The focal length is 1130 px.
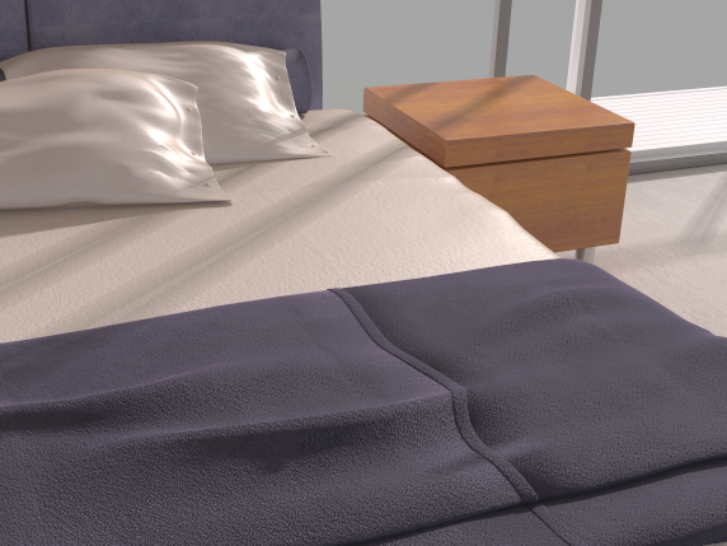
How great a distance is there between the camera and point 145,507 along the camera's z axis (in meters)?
1.49

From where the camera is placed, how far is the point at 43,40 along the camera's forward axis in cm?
297

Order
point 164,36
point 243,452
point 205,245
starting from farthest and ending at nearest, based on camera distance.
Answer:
point 164,36, point 205,245, point 243,452

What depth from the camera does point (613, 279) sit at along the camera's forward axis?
2.25m

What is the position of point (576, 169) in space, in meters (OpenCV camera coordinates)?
(0.62, -0.30, 3.27)

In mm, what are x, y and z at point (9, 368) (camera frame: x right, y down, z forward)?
(-561, 150, 1800)

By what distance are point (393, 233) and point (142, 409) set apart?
0.91m

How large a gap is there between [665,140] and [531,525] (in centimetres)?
354

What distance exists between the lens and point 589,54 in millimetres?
4290

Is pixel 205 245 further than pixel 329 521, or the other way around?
pixel 205 245

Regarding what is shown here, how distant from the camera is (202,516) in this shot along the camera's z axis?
1.47 m

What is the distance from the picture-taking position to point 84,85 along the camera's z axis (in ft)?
8.61

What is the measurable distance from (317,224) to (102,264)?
484mm

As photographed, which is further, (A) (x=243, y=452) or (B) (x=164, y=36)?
(B) (x=164, y=36)

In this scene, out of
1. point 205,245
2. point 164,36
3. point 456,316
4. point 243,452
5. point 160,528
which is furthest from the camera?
point 164,36

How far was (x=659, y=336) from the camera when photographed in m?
1.98

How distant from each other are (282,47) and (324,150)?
0.51 m

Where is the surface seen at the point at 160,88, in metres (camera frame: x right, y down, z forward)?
(-0.50, -0.45, 2.76)

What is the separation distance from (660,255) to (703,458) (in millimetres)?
2264

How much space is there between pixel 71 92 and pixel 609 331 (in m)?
1.37

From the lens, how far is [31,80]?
105 inches

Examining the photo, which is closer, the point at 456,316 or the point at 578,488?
the point at 578,488

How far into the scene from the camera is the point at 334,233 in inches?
95.2
